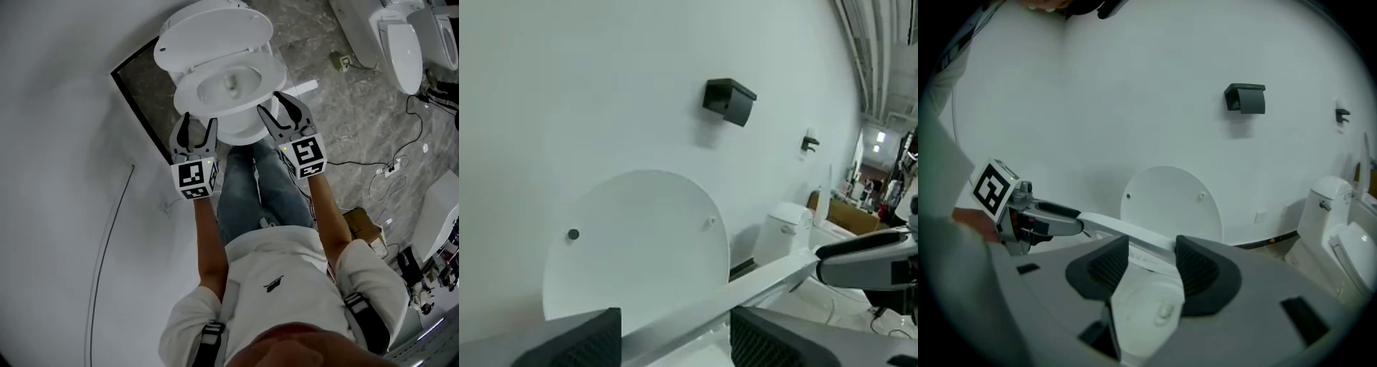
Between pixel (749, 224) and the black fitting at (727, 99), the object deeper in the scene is pixel (749, 224).
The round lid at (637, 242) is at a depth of thirty centimetres.
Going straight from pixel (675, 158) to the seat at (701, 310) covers sixty-one centimetres.
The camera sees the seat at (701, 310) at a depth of eight centimetres.
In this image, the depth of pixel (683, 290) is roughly thirty-six centimetres.
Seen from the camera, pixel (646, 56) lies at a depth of fifty centimetres.
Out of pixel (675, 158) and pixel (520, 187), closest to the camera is pixel (520, 187).
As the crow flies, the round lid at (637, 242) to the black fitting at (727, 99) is fifty-four centimetres.
